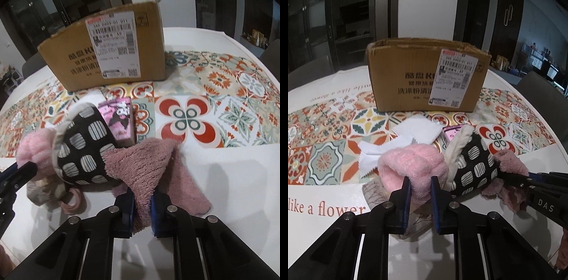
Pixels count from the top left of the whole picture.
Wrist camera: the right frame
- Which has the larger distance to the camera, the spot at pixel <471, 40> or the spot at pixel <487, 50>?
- the spot at pixel <471, 40>
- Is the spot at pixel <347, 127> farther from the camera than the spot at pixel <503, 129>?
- no
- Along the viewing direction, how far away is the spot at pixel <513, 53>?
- 189.3 cm
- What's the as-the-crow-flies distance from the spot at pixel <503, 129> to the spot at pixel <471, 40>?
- 321.2 cm
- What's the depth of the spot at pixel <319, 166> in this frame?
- 18.1 cm
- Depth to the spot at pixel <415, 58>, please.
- 19.6 cm
